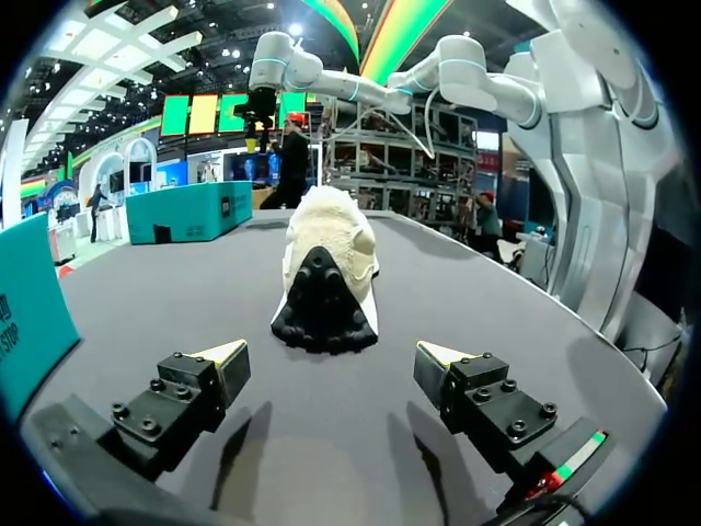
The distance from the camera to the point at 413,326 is 211 mm.
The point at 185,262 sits 353 mm from the camera.
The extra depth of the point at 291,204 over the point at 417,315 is 2423 mm.
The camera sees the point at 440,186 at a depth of 2511 mm.
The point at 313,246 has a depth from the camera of 151 mm.
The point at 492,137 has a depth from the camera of 3124 mm.
